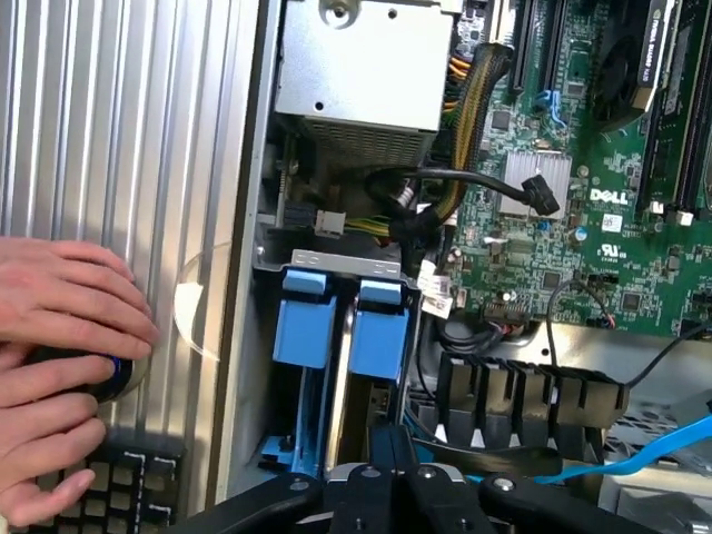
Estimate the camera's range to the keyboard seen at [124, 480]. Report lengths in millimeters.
319 mm

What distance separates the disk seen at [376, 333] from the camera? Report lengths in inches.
7.1 in

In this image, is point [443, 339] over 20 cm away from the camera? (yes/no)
Yes

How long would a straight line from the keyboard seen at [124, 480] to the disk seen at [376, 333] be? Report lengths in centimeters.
26.0 cm

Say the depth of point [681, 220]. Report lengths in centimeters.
28.8 cm

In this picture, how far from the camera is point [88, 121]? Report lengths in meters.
0.341 m

